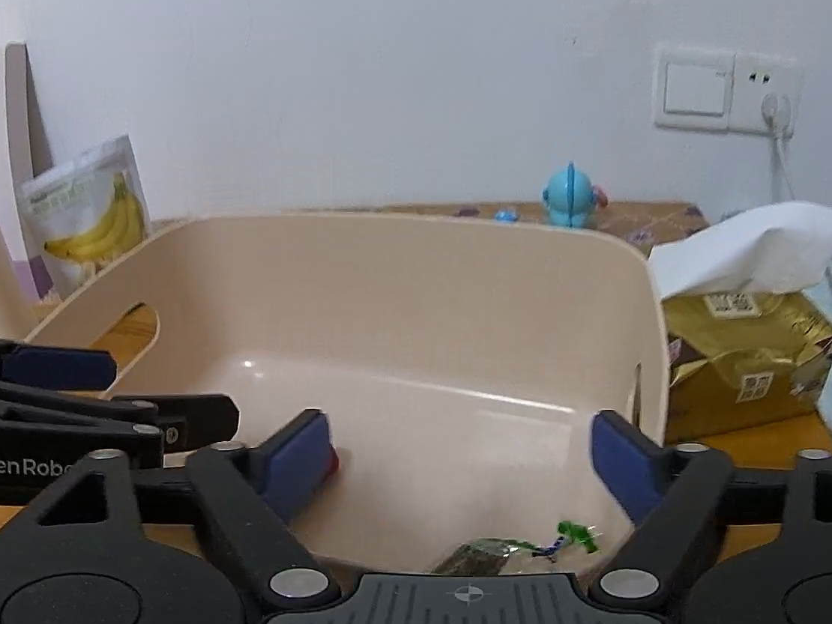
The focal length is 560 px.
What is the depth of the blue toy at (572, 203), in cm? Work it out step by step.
True size ≈ 5.1 cm
Edge pixels: (548, 181), (588, 217)
Apparent size = sqrt((588 - 548)^2 + (217 - 181)^2) = 54 px
Depth = focal length * true size / apparent size = 560 * 5.1 / 54 = 52.9 cm
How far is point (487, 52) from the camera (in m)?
0.538
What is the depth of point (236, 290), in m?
0.361
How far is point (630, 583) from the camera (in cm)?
5.7
